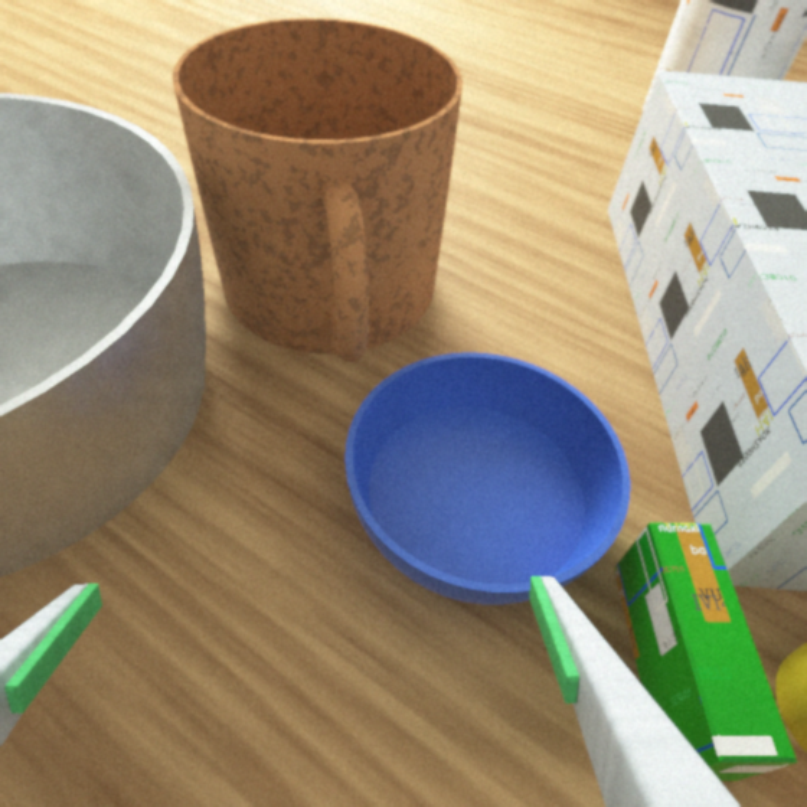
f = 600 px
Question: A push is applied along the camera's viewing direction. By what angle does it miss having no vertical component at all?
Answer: 51 degrees.

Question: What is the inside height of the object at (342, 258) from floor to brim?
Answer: 3 in.

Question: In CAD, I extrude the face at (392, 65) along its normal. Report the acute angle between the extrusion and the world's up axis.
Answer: 90 degrees.

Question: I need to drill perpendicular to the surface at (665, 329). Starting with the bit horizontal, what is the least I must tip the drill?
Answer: 0 degrees.

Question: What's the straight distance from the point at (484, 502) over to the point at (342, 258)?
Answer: 3 in.

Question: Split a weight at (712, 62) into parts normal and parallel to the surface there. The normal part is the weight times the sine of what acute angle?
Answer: 0 degrees.

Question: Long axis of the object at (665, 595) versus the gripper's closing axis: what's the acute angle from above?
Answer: 89 degrees.

